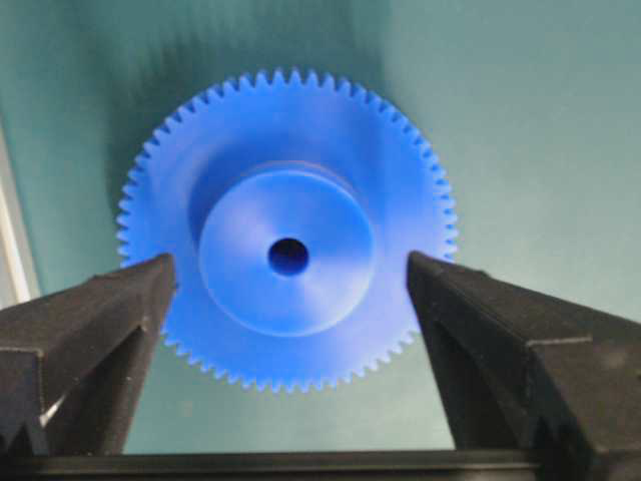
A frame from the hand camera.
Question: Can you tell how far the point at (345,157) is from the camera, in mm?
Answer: 187 millimetres.

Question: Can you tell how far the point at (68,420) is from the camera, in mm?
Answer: 129 millimetres.

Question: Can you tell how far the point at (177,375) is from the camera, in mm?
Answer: 229 millimetres.

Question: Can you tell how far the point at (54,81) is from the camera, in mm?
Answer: 194 millimetres.

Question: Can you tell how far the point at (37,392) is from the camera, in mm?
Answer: 98 millimetres.

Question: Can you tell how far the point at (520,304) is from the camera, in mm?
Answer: 114 millimetres.

